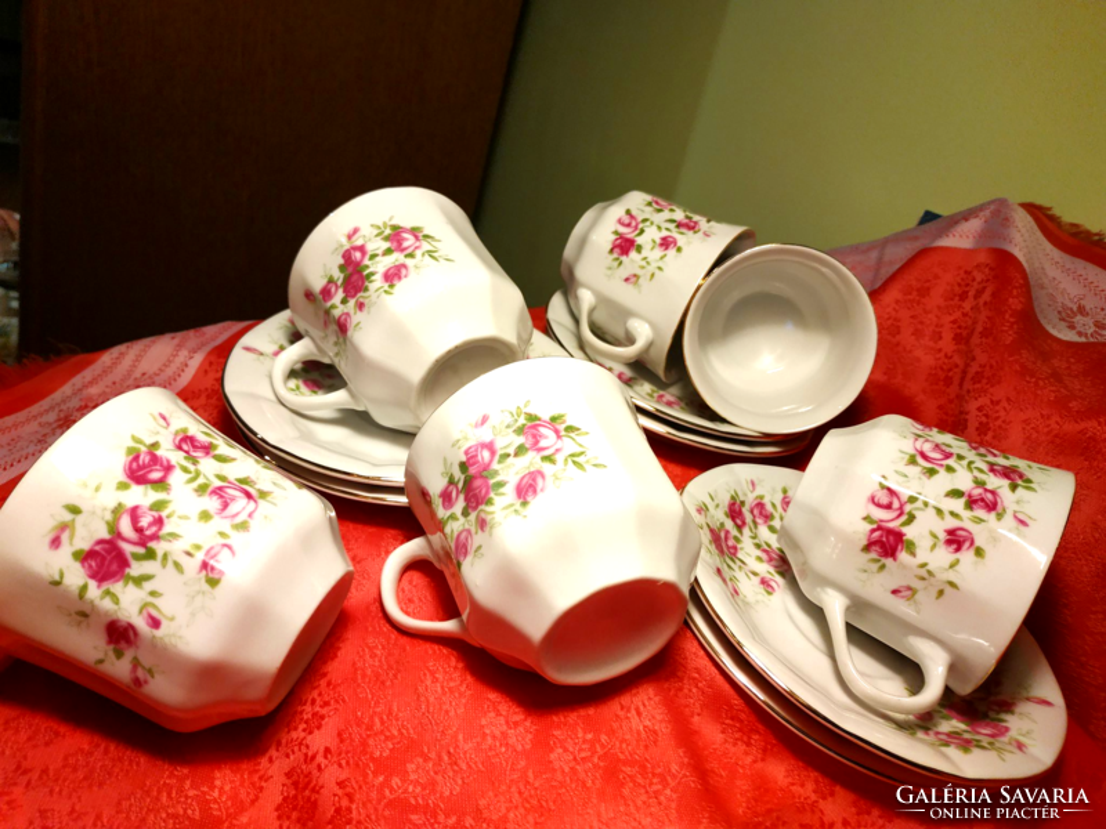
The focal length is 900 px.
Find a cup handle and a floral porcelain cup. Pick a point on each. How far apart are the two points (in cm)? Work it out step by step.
Cup handle: at (861, 685), depth ≈ 25.2 cm
Floral porcelain cup: at (549, 522), depth ≈ 23.2 cm
Difference in the image plane ≈ 10.0 cm
Depth difference = 25.2 - 23.2 = 2.0 cm
Straight-line distance = sqrt(difference in the image plane^2 + depth difference^2) = sqrt(10.0^2 + 2.0^2) = 10.2 cm
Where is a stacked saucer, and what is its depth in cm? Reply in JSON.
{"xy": [808, 669], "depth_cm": 27.1}
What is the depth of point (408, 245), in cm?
30.9
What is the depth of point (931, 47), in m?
0.398
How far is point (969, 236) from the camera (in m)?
0.378
